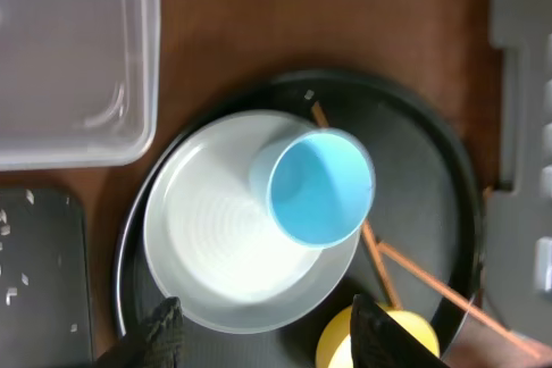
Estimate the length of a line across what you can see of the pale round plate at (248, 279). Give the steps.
Physical span ≈ 18.6 cm
Edges: (203, 129), (283, 324)
Apparent span = sqrt((283 - 203)^2 + (324 - 129)^2) = 211 px
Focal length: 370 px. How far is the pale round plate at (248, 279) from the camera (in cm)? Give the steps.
Depth = focal length * physical span / apparent span = 370 * 18.6 / 211 = 32.6 cm
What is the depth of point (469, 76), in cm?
37.7
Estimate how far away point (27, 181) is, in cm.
27.1
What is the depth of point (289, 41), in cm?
31.6
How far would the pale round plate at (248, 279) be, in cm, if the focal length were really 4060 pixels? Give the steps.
Depth = focal length * physical span / apparent span = 4060 * 18.6 / 211 = 357.9 cm
